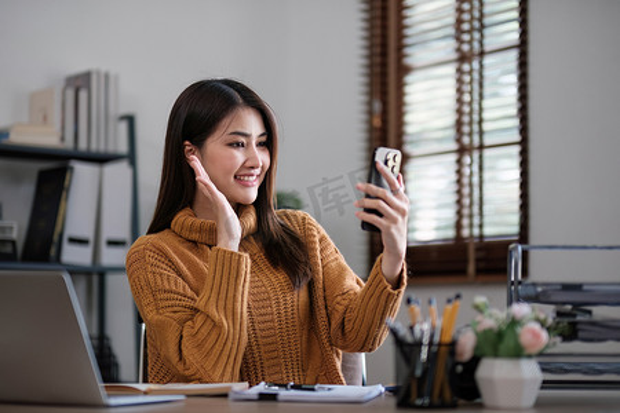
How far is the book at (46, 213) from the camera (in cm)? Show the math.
Edges: (53, 167), (39, 262)
Actual size ≈ 34.2 cm
Size in the image = √((53 − 39)² + (262 − 167)²) = 96 px
Focal length ≈ 870 px
Distance = focal length × actual size ÷ size in the image = 870 × 34.2 ÷ 96 = 309.9 cm
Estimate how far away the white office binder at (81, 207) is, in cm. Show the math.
Edges: (85, 162), (75, 264)
Actual size ≈ 36.9 cm
Size in the image = √((85 − 75)² + (264 − 162)²) = 102 px
Distance = focal length × actual size ÷ size in the image = 870 × 36.9 ÷ 102 = 314.7 cm
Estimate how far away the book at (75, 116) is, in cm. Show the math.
Edges: (66, 79), (64, 141)
Actual size ≈ 22.6 cm
Size in the image = √((66 − 64)² + (141 − 79)²) = 62 px
Distance = focal length × actual size ÷ size in the image = 870 × 22.6 ÷ 62 = 317.1 cm
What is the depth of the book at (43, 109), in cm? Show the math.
Edges: (46, 87), (46, 125)
Actual size ≈ 13.8 cm
Size in the image = 125 − 87 = 38 px
Distance = focal length × actual size ÷ size in the image = 870 × 13.8 ÷ 38 = 315.9 cm
